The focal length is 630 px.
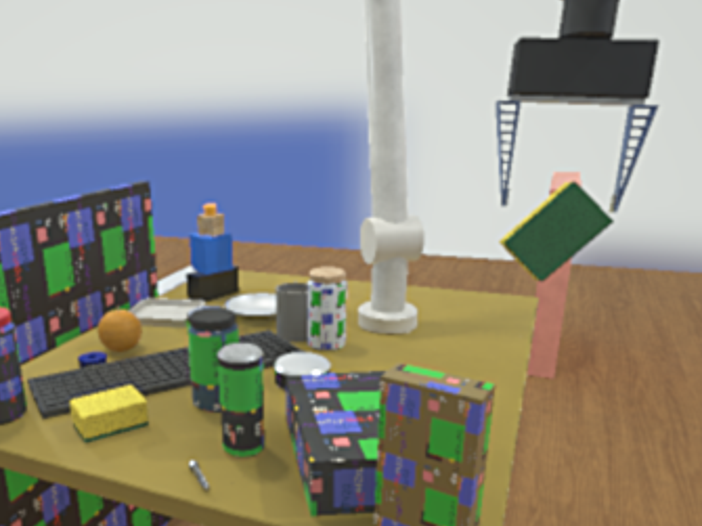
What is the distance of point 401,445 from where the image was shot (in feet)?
1.934

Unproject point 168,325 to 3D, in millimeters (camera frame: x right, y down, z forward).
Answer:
(-351, 122, 1190)

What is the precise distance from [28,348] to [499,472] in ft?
3.210

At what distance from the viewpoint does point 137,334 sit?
1051 millimetres

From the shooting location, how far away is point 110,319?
1.034m

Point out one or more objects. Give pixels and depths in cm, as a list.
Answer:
- sponge (110,413): 77.1 cm
- block (210,252): 133.7 cm
- tray (164,311): 127.7 cm

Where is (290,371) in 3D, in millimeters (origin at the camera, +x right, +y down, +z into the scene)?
(-88, 161, 922)

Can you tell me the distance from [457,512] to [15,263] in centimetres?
101.3

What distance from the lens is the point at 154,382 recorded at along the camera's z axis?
909 millimetres

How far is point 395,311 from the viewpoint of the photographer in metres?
1.194

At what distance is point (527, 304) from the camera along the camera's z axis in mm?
1374

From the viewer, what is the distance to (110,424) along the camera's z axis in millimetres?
774

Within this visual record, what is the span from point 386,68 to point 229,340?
57.5 cm

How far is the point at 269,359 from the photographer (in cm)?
101.7

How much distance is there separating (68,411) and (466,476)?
562mm
